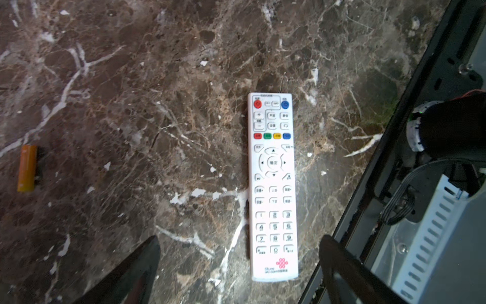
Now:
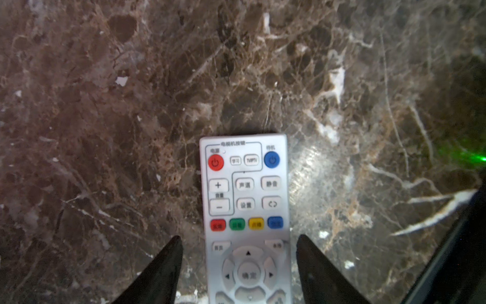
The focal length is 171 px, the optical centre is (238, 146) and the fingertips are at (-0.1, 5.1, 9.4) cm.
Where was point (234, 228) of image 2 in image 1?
[266, 137]
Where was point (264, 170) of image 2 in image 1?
[281, 109]
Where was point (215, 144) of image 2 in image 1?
[257, 95]
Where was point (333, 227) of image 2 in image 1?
[314, 151]
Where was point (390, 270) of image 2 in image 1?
[345, 177]
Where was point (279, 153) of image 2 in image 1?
[288, 102]
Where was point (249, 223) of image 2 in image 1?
[274, 135]
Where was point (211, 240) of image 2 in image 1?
[254, 143]
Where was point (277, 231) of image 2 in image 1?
[288, 141]
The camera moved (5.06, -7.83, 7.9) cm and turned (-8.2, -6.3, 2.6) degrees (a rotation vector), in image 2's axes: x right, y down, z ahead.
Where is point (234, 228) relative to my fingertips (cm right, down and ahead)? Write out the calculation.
In image 1: (266, 137)
Lens distortion: small
With the camera's turn undone = (266, 137) rotated by (8.2, 6.3, -2.6) degrees = (285, 110)
Parallax in y = 110 − 228 = -118 px
Pixels from centre = 110 − 146 = -36 px
Depth = (focal length × move down − pixels from centre × move ahead) ÷ parallax = (171 × (-7.83) − (-36) × 7.9) ÷ (-118) = (-1338.93 − (-284.4)) ÷ (-118) = -1054.53 ÷ (-118) = 8.9 cm
Right of the camera ≈ -0.2 cm
Down from the camera ≈ 4.0 cm
Offset = (right, down, depth) − fingertips = (-0.2, 4.0, 8.9) − (-0.1, 5.1, 9.4) = (-0.1, -1.1, -0.5) cm
Is that point where the fingertips would close? maybe
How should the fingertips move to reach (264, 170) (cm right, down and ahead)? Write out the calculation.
In image 1: (281, 109)
Lens distortion: small
With the camera's turn undone = (281, 109) rotated by (8.2, 6.3, -2.6) degrees = (302, 78)
Parallax in y = 78 − 170 = -92 px
Pixels from centre = 78 − 146 = -68 px
Depth = (focal length × move down − pixels from centre × move ahead) ÷ parallax = (171 × (-7.83) − (-68) × 7.9) ÷ (-92) = (-1338.93 − (-537.2)) ÷ (-92) = -801.73 ÷ (-92) = 8.7 cm
Right of the camera = (x − centre x) × depth ÷ focal length = (264 − 238) × 8.7 ÷ 171 = 1.3 cm
Down from the camera = (y − centre y) × depth ÷ focal length = (170 − 146) × 8.7 ÷ 171 = 1.2 cm
Offset = (right, down, depth) − fingertips = (1.3, 1.2, 8.7) − (-0.1, 5.1, 9.4) = (1.4, -3.9, -0.7) cm
Is that point where the fingertips would close? no
